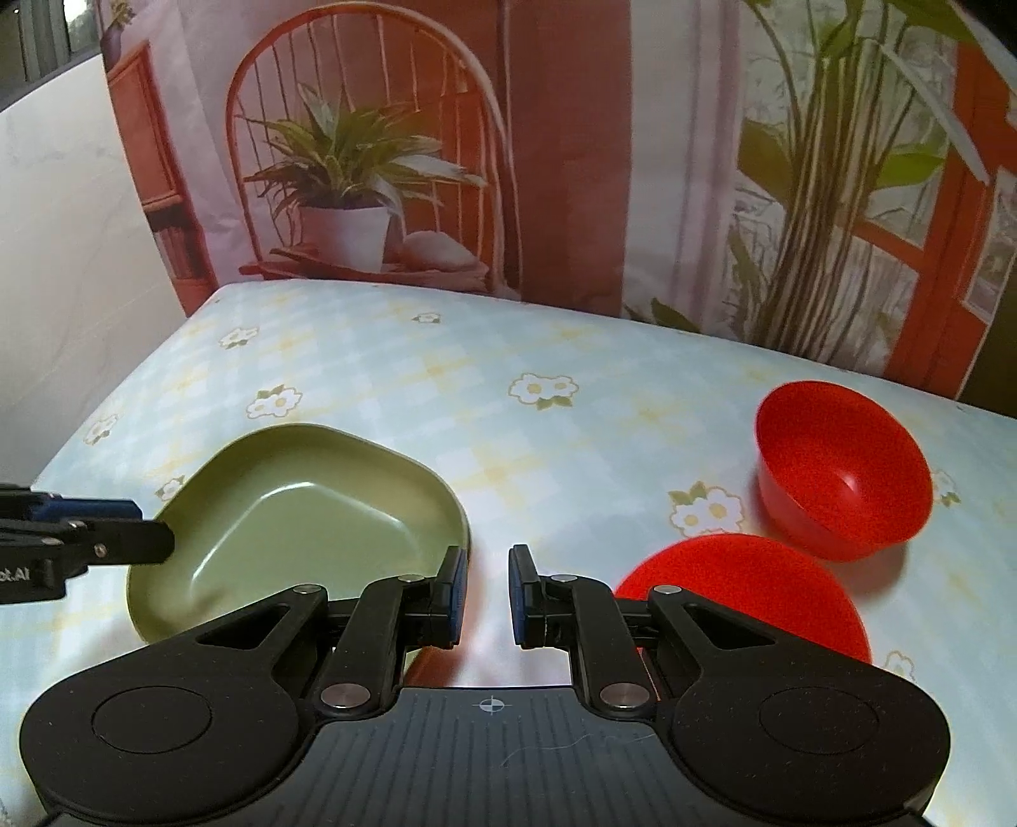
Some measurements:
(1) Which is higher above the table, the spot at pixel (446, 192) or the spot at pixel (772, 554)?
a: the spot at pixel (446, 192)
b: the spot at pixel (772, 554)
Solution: a
